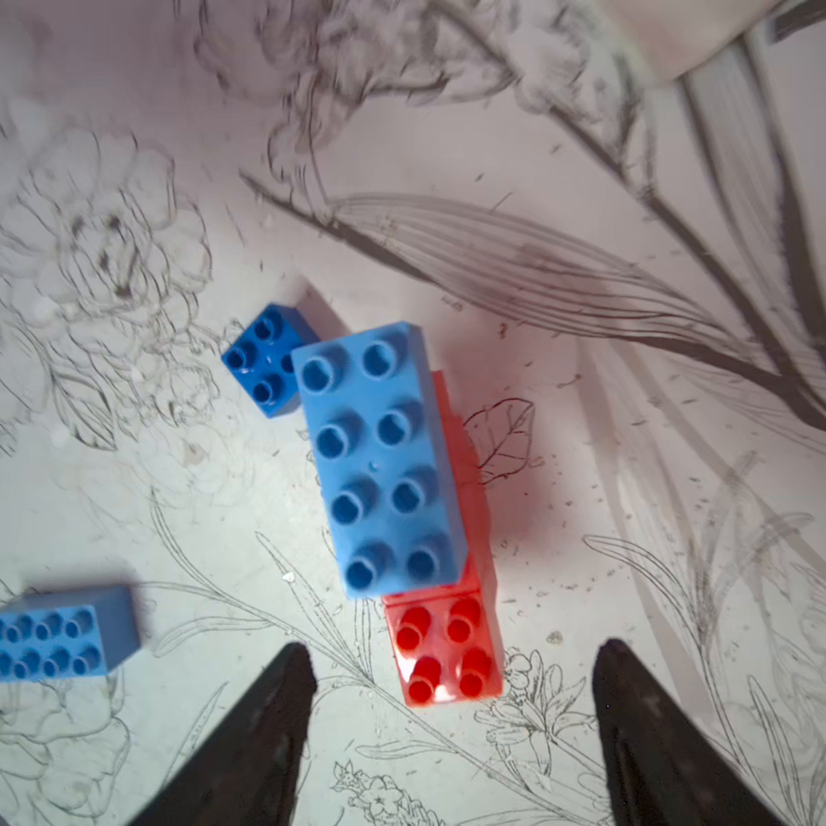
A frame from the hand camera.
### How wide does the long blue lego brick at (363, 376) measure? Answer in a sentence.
A gripper closing on the long blue lego brick at (363, 376) needs an opening of about 3.4 centimetres.

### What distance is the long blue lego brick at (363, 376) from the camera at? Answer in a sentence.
The camera sees the long blue lego brick at (363, 376) at a depth of 11.7 centimetres.

